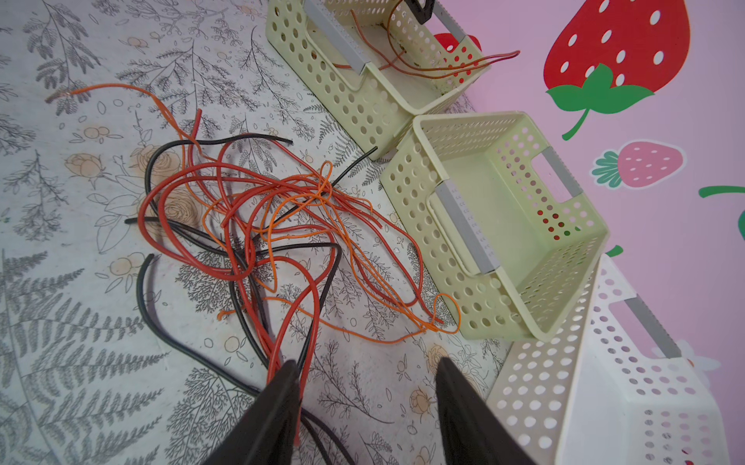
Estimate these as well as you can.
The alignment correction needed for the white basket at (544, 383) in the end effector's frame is 14.9 cm to the right and 12.0 cm down.
